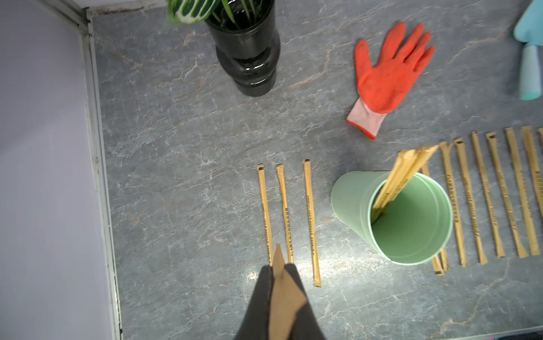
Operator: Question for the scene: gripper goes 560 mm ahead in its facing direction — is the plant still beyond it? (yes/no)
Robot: No
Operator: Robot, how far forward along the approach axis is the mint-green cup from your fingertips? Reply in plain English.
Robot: About 150 mm along the axis.
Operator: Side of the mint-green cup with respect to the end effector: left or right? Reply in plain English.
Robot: Right, I think.
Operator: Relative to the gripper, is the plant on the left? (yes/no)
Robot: Yes
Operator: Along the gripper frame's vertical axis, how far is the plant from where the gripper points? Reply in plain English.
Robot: Looks like 141 mm up.
